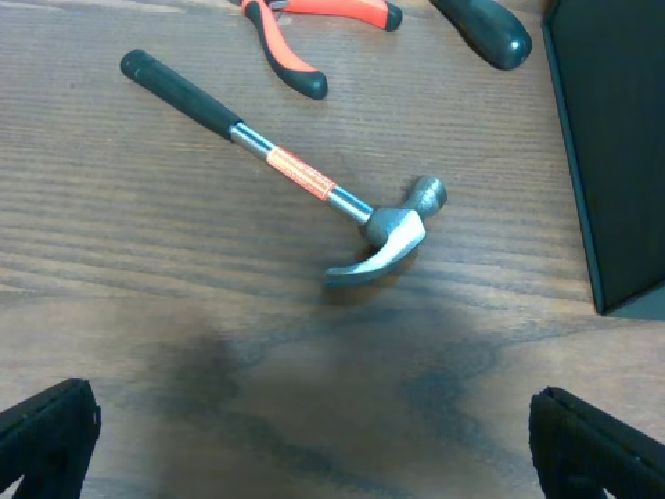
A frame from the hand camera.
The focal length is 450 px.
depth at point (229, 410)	165 mm
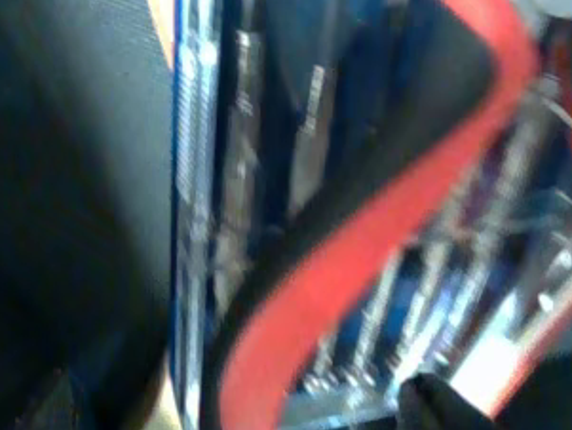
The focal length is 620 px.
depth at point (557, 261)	105 mm
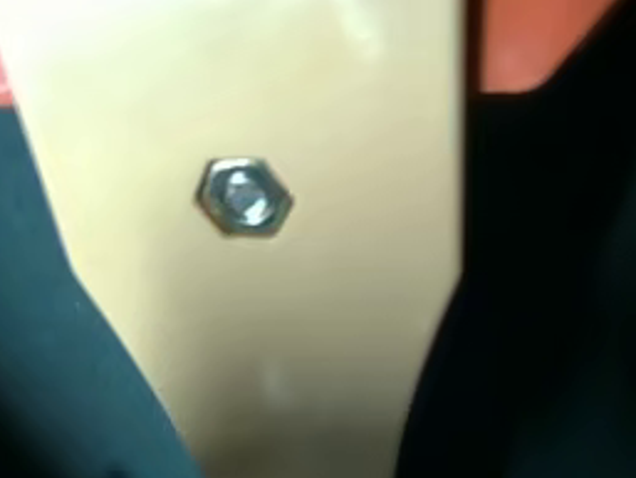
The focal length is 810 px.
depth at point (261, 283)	71 mm
